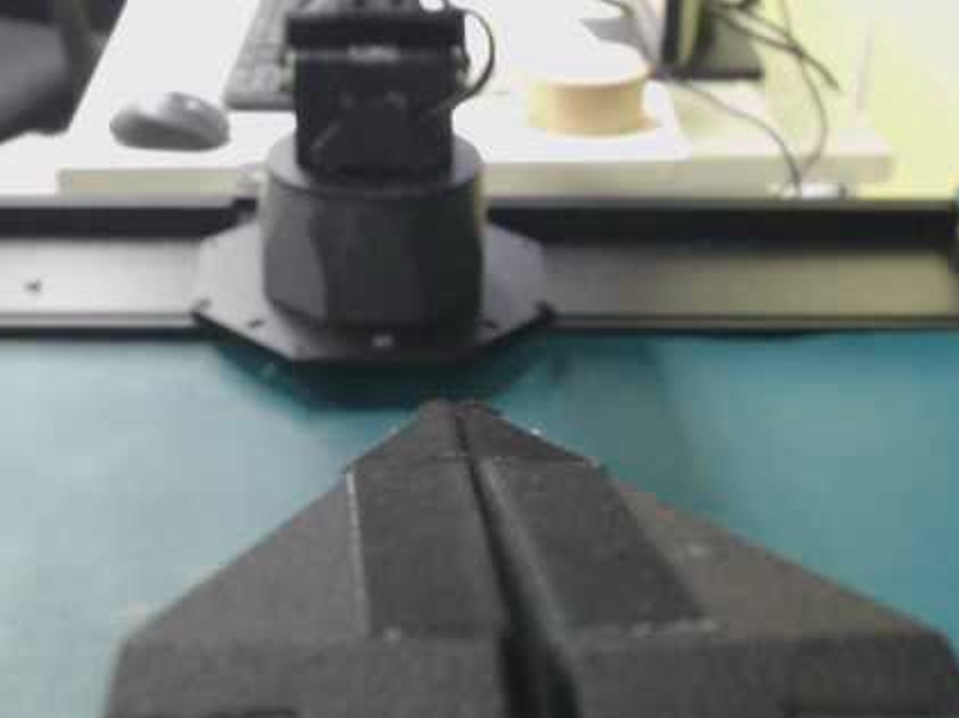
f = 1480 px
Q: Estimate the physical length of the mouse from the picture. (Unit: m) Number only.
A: 0.080
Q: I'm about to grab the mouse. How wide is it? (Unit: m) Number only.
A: 0.039
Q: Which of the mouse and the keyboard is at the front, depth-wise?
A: mouse
